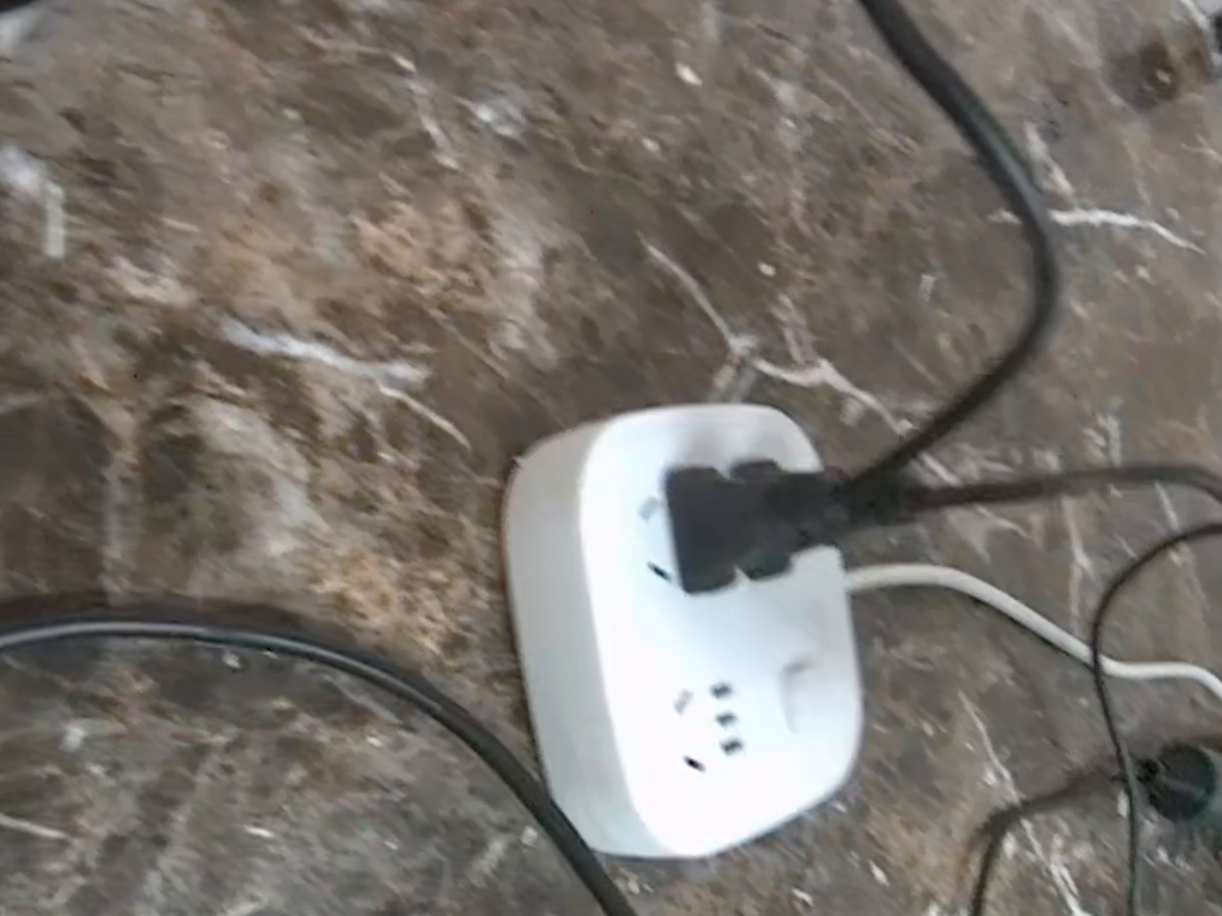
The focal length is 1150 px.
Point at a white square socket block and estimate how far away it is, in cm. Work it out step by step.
Pixel: (694, 701)
Opposite edges: (646, 411), (723, 850)
Size in the image = √((723 − 646)² + (850 − 411)²) = 446 px
True size ≈ 9.6 cm
Distance from the camera = focal length × true size ÷ size in the image = 1150 × 9.6 ÷ 446 = 24.8 cm
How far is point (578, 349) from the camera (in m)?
0.291
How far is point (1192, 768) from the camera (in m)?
0.515
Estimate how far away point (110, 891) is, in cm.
19.6
